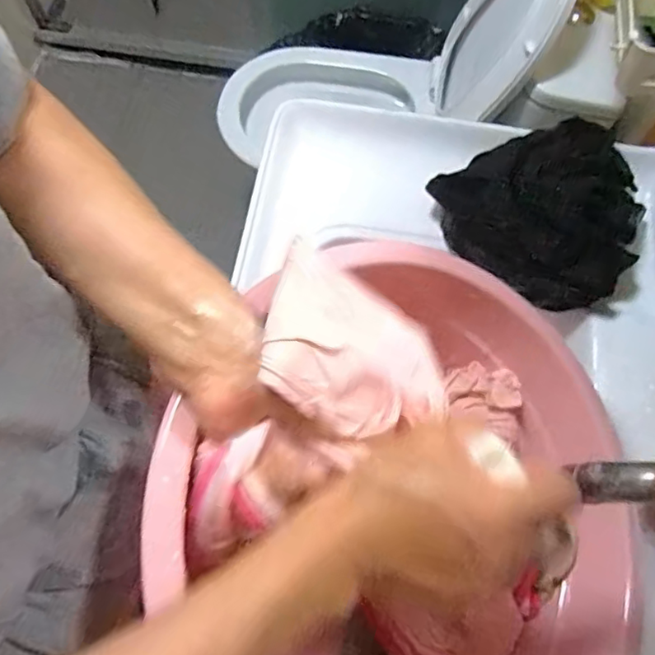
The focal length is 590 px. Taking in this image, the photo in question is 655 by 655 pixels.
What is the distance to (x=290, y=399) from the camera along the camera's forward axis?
12.95 inches

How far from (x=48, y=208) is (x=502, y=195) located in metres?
0.430

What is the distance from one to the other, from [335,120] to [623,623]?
0.561 meters

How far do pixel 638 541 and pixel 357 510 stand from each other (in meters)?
0.345

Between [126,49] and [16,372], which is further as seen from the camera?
[126,49]

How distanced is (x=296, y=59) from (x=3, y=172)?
1.058m

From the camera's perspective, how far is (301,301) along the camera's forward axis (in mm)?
342

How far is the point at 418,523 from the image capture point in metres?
0.317

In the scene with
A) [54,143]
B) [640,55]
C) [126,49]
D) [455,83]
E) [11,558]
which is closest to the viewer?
[11,558]

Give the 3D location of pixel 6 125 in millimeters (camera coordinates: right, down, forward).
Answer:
(-183, -116, 335)

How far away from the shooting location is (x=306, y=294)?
345 millimetres

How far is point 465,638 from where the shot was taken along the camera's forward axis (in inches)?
20.51

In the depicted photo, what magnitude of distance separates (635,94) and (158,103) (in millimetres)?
1474

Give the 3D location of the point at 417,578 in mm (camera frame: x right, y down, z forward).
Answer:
(47, 130, 319)

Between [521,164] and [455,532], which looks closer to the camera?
[455,532]

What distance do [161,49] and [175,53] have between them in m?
0.058

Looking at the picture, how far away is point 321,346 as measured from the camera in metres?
0.331

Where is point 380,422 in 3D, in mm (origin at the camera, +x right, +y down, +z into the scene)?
(31, 54, 344)

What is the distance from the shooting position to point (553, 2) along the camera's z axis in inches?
36.20

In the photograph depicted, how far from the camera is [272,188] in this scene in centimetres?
66.9

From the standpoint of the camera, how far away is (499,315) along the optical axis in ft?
1.777

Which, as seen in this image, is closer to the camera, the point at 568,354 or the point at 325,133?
the point at 568,354

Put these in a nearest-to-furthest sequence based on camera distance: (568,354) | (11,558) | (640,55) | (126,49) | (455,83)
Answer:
(11,558)
(568,354)
(640,55)
(455,83)
(126,49)
